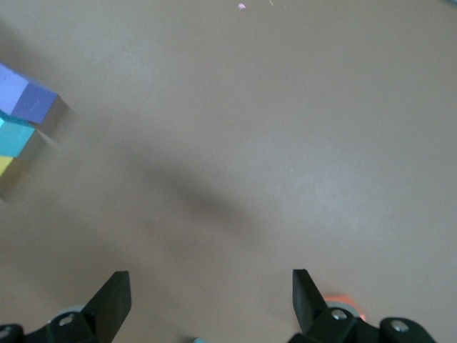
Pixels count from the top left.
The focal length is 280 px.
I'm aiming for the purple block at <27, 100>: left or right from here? left
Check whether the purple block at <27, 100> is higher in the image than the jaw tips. yes
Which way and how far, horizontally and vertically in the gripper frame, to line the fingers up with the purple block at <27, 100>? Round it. left by 12in, up by 6in
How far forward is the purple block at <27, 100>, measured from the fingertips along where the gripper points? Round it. 11in
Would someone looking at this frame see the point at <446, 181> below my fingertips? no
